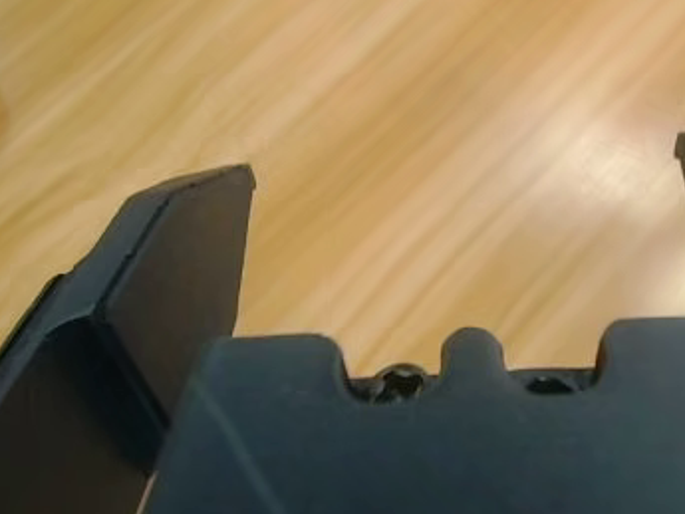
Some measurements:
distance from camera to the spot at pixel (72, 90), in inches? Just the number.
13.5
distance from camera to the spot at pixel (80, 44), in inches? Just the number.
13.5
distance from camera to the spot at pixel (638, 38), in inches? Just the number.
12.1
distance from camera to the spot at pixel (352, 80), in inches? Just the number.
12.8
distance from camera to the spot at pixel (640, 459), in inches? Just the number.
1.8
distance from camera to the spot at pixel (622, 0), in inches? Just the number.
12.2
